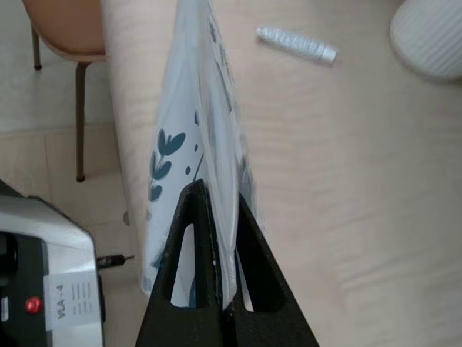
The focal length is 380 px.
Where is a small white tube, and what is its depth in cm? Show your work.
Location: (291, 42)
Opposite edges: (256, 31), (335, 56)
Size in pixels = sqrt((335 - 256)^2 + (56 - 31)^2) = 83 px
Physical size ≈ 7.3 cm
Distance from the camera = focal length * physical size / size in pixels = 380 * 7.3 / 83 = 33.4 cm
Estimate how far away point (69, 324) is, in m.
0.711
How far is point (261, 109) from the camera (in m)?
0.309
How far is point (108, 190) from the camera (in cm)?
110.6
